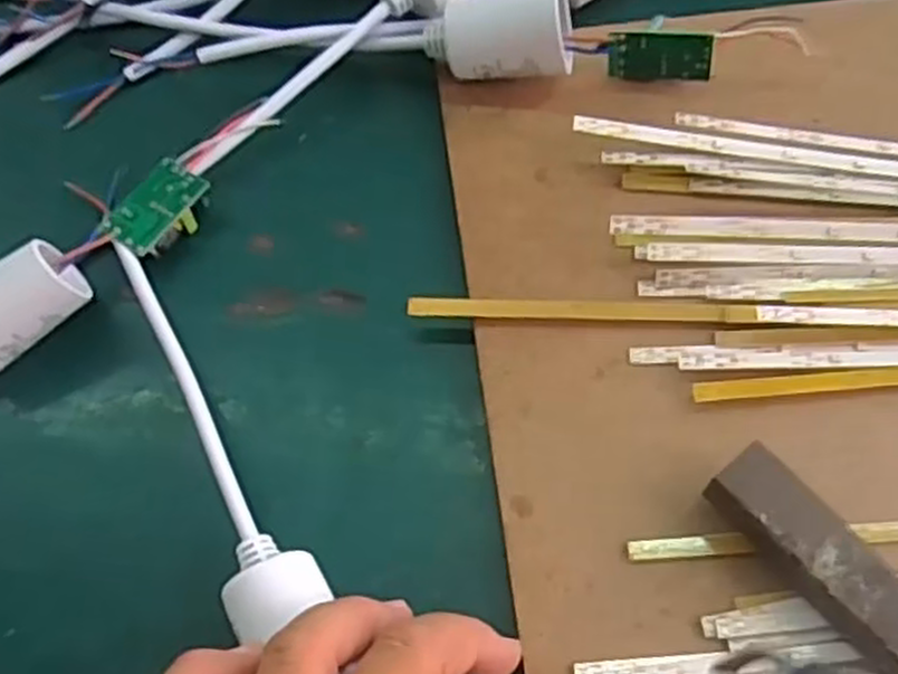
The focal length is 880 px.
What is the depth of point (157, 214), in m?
0.305
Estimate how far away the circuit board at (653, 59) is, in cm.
32.5
